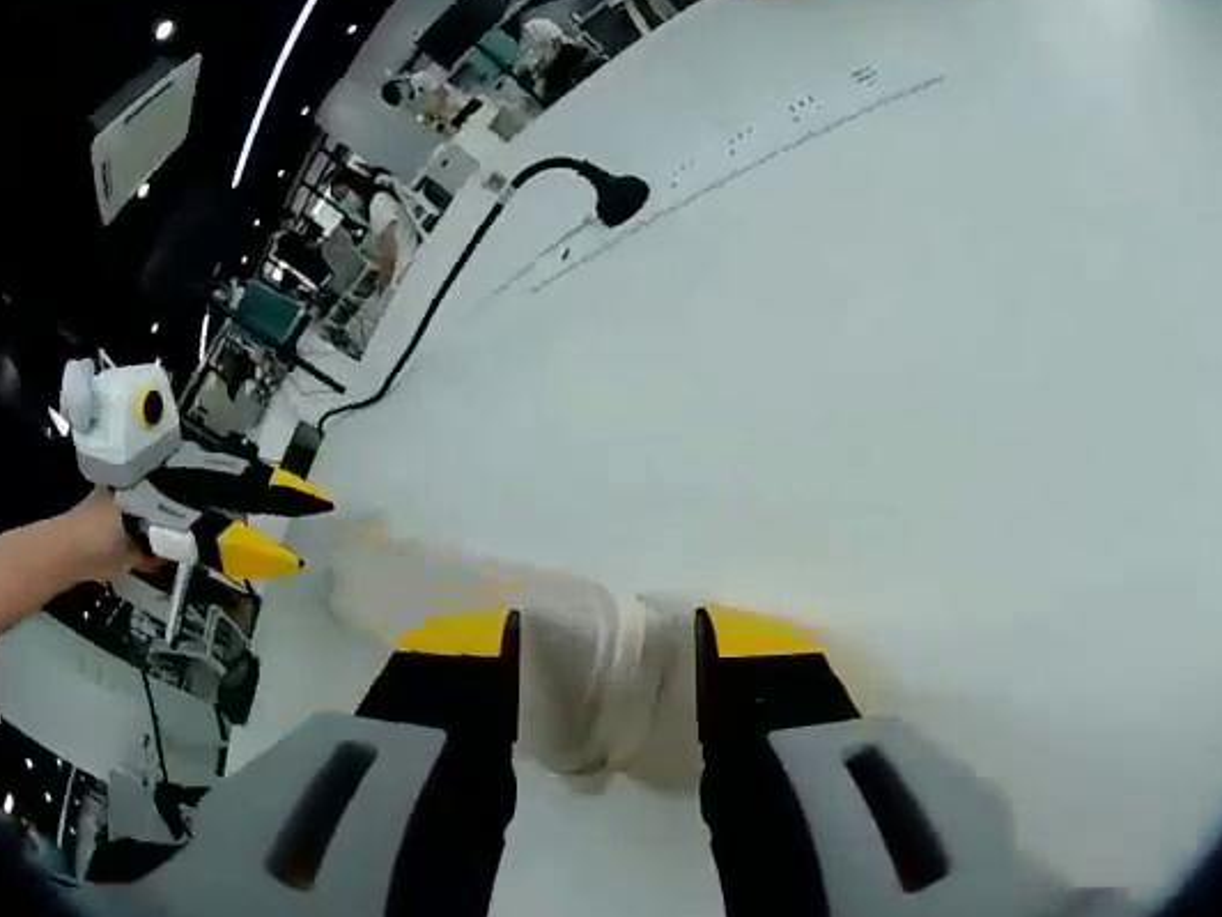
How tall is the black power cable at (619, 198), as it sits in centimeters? I'd say 2.4 cm.
